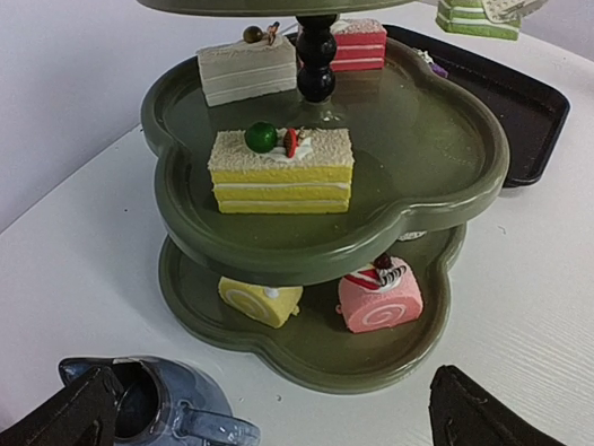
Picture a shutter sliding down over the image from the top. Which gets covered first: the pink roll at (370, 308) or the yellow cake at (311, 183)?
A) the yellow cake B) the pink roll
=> A)
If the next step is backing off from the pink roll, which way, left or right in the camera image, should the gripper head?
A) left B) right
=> A)
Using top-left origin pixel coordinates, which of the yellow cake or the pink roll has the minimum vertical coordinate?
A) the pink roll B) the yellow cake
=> B)
